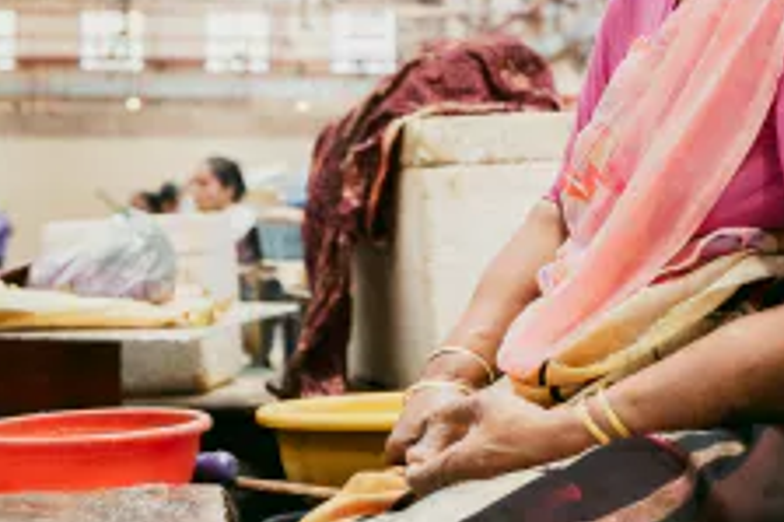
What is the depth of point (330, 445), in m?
2.55
